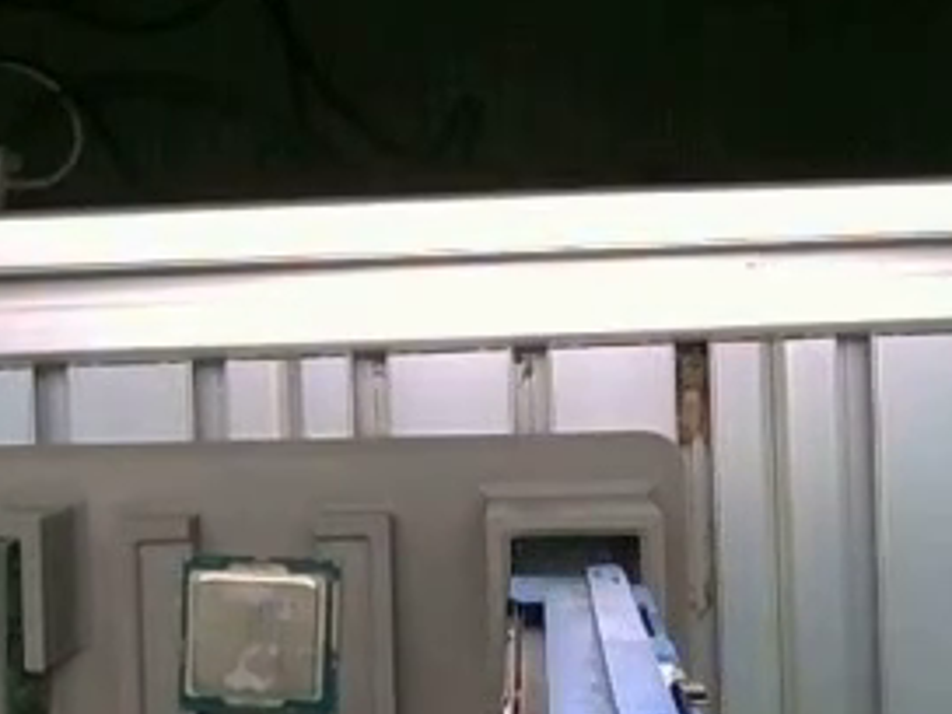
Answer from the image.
Input: With an aperture of 2 centimetres, is the gripper too narrow for the processor chip? Answer yes or no.
Output: yes
Input: which way must the processor chip travel sideways to end up centred in the photo?
Output: right
